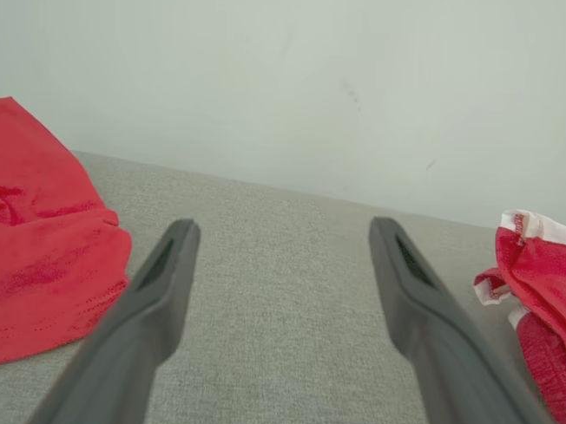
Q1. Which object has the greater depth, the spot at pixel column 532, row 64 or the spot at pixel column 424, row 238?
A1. the spot at pixel column 532, row 64

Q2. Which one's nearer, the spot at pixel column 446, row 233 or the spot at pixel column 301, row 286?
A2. the spot at pixel column 301, row 286

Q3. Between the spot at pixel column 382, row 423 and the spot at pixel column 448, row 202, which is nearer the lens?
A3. the spot at pixel column 382, row 423

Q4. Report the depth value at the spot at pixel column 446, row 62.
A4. 58.0 centimetres

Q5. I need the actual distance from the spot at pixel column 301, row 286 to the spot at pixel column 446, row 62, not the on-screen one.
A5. 44.0 centimetres

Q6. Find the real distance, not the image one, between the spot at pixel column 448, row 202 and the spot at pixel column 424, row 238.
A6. 33.5 centimetres

